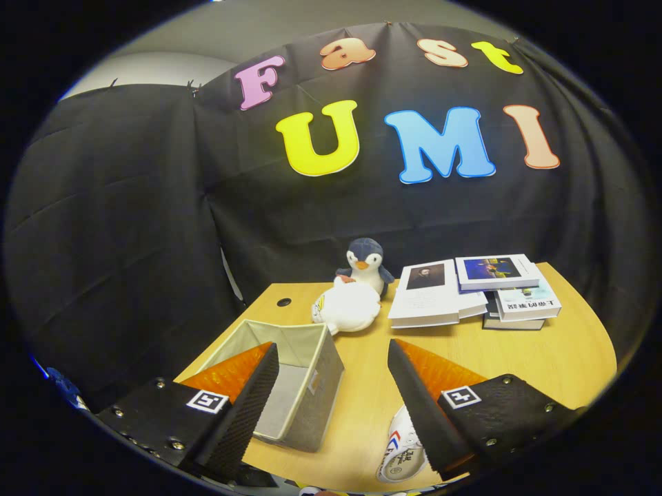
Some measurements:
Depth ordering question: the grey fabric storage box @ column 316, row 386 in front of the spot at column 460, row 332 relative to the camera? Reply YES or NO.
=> YES
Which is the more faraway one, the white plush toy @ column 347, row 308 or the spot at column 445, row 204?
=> spot at column 445, row 204
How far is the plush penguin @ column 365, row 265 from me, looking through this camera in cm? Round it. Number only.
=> 63
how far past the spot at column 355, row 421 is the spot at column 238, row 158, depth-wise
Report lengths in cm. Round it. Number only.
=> 63
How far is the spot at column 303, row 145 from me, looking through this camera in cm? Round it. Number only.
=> 80
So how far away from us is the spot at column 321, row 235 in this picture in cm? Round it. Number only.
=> 95
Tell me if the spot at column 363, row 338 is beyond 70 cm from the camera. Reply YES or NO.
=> NO
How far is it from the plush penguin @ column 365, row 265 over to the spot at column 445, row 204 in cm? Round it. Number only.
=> 40
